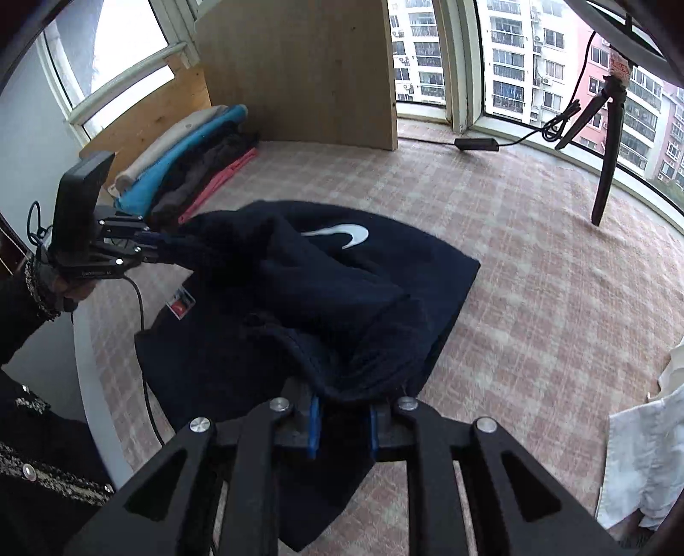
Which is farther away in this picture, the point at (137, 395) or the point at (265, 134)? point at (265, 134)
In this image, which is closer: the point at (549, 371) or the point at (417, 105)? point at (549, 371)
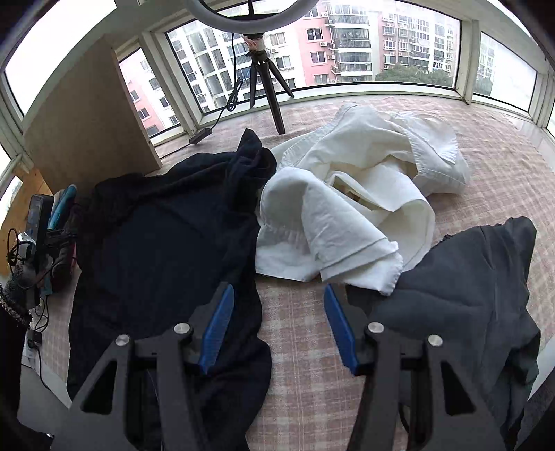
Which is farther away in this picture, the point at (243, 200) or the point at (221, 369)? point at (243, 200)
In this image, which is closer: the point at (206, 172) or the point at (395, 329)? point at (395, 329)
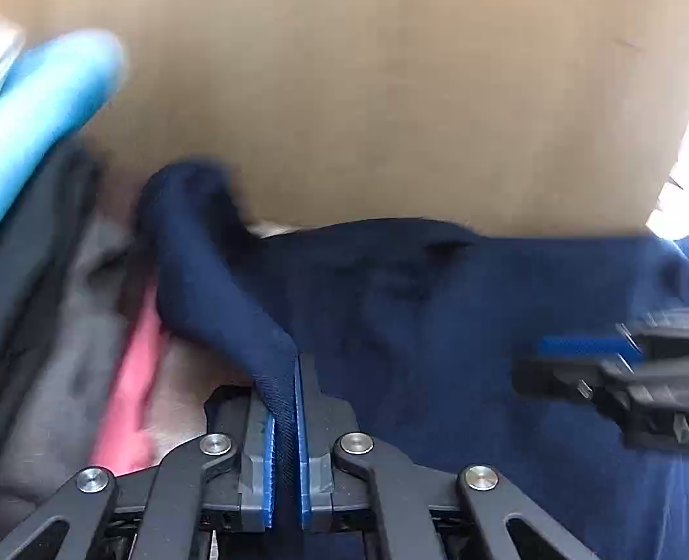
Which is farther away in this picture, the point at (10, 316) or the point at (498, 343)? point at (498, 343)
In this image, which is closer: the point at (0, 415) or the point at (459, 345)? point at (0, 415)
